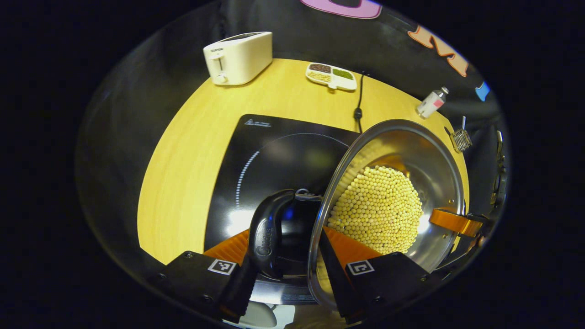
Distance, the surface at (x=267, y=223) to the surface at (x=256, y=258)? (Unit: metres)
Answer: 0.033 metres
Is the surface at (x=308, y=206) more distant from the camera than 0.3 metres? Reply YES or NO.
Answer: NO
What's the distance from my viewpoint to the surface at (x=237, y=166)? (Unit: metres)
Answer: 0.191 metres
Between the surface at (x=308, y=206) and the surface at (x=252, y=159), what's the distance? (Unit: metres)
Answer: 0.104 metres
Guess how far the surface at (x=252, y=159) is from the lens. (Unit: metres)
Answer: 0.197 metres
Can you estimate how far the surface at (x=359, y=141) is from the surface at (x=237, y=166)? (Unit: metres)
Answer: 0.155 metres
